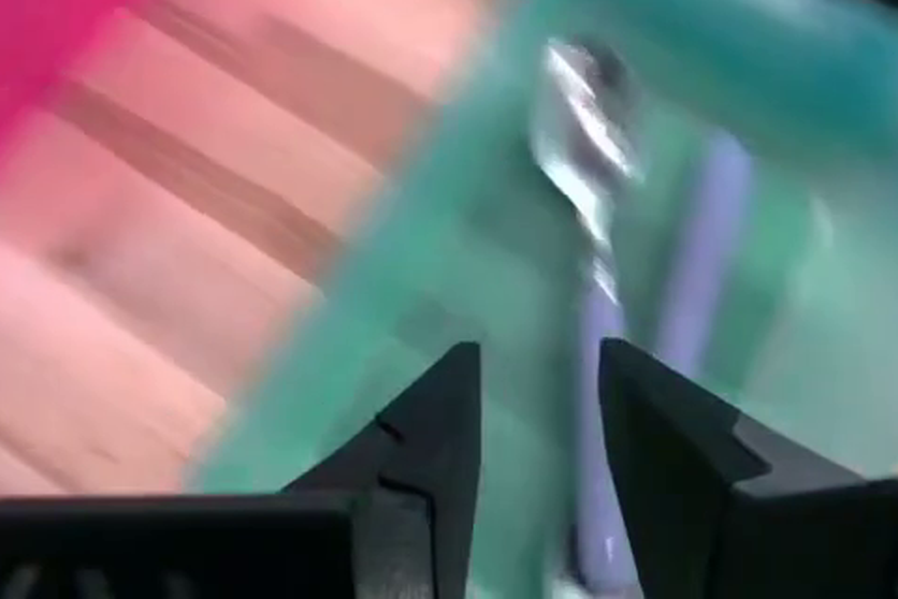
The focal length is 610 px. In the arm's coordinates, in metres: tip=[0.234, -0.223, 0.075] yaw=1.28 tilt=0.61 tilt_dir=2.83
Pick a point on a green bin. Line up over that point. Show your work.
Green bin: at (762, 203)
Where the gripper would land: (513, 389)
Offset right in the image ≈ 0.088 m
Offset up in the image ≈ 0.063 m
Image right, in the arm's axes = (cos(yaw), sin(yaw)) = (cos(1.28), sin(1.28)) = (0.287, 0.958)
Image up, in the arm's axes = (-sin(yaw), cos(yaw)) = (-0.958, 0.287)
Move = offset right * image right + offset up * image up = 0.088 * (0.287, 0.958) + 0.063 * (-0.958, 0.287) = (-0.035, 0.102) m
New position = tip + move = (0.234, -0.223) + (-0.035, 0.102) = (0.199, -0.121) m
Length of the move = sqrt((-0.035)^2 + 0.102^2) = 0.108 m
Lined up before the move (within 0.02 m)? 0.108 >= 0.02, so no
